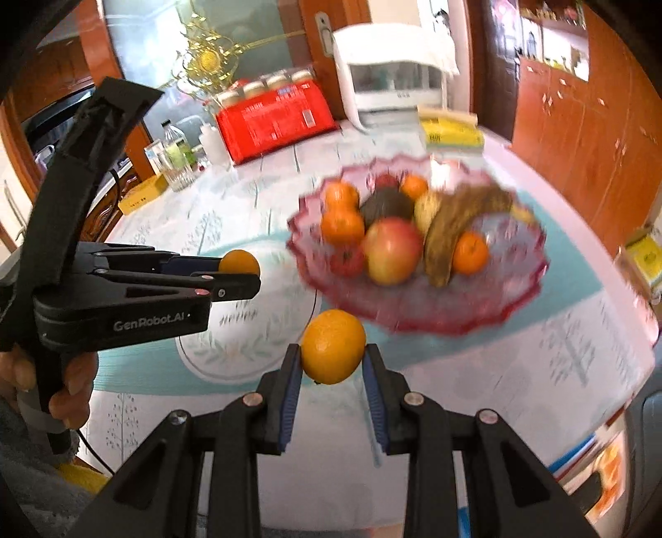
### Judging sizes from this photo as if everything were the same distance away, would you overestimate or underestimate the size of the orange near (334, 339) relative to the yellow tissue pack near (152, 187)?
Overestimate.

### Pulled directly away from the camera, would the yellow tissue pack lead the way ahead of the orange near (334, 339)?
Yes.

### Scanning this image right to left, as in Arabic, would you reach the yellow tissue pack before or after the centre?
After.

### Compared with the yellow tissue pack, which side edge of the frame is the red apple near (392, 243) closer to, left or right?
Right.

